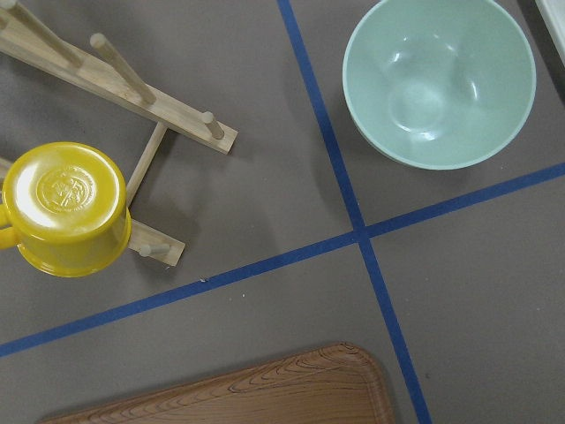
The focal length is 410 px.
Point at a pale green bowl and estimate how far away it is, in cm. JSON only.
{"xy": [438, 80], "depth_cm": 32.7}
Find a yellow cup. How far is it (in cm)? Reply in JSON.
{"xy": [66, 209], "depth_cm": 23.7}
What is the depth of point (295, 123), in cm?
34.4
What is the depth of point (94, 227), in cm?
23.9
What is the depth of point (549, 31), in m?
0.331
